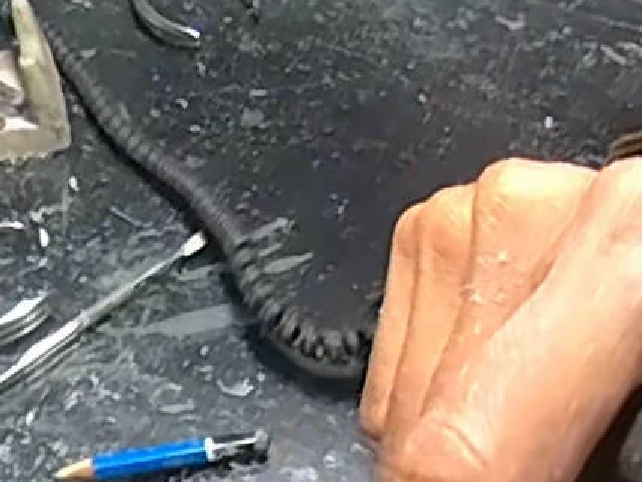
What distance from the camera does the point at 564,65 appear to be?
0.446 m

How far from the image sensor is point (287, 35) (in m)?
0.458

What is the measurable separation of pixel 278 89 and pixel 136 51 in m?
0.072

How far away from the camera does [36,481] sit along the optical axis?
0.299m

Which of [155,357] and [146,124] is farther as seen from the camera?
[146,124]

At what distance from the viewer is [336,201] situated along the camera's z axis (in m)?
0.384

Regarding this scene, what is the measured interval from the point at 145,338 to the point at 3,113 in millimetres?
127

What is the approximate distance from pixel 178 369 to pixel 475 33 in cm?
22.6

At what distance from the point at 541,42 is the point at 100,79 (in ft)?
0.669

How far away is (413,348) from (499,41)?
324 millimetres

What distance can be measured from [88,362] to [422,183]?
151 millimetres

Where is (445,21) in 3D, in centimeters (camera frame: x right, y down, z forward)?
(5.9, -10.5, 46.7)

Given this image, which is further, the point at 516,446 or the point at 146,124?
the point at 146,124

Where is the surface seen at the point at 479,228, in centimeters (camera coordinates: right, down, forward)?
(2.3, -0.2, 14.2)

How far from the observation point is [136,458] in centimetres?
29.8

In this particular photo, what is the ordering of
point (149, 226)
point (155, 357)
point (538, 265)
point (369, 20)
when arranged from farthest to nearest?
point (369, 20) > point (149, 226) > point (155, 357) > point (538, 265)

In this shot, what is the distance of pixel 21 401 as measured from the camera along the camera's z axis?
12.55 inches

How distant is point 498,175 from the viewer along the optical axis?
14.5 cm

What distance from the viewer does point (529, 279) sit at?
0.448 feet

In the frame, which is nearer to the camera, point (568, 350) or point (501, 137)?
point (568, 350)

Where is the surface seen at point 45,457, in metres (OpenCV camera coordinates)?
(-0.088, 0.069, 0.304)

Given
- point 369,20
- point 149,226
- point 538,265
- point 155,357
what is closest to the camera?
point 538,265

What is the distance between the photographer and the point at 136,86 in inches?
16.92
